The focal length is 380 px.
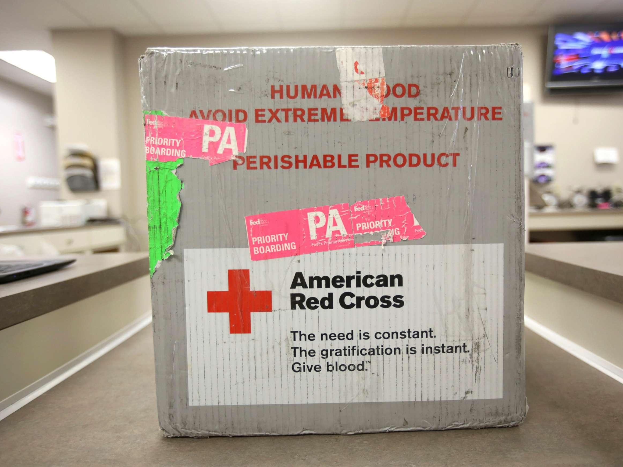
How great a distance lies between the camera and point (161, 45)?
332cm

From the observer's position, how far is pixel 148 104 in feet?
1.64

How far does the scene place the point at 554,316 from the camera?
2.76ft

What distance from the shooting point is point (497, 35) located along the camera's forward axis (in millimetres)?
3157

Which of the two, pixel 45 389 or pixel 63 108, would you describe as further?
pixel 63 108

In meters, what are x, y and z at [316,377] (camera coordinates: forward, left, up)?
(0.52, -0.01, -0.20)

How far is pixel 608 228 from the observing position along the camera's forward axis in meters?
2.84

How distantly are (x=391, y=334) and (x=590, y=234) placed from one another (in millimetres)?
3555

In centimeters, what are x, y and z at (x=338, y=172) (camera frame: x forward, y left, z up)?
(51, -4, 8)

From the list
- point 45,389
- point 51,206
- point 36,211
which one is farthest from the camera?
point 36,211

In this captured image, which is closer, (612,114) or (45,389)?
(45,389)

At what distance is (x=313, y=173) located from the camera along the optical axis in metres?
0.51

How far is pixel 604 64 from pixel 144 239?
407 cm

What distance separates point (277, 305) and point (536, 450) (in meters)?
0.36

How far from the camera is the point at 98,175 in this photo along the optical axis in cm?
323

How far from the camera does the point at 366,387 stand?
516 mm

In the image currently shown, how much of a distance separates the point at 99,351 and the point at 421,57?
83 centimetres

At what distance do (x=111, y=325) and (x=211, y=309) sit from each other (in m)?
0.52

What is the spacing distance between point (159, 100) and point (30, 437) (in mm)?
473

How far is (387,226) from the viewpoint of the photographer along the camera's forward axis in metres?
0.51

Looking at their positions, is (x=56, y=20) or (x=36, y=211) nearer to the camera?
(x=56, y=20)

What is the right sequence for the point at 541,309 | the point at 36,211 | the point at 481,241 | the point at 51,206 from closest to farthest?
1. the point at 481,241
2. the point at 541,309
3. the point at 51,206
4. the point at 36,211

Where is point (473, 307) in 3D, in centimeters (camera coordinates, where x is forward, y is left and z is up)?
(51, -22, -10)
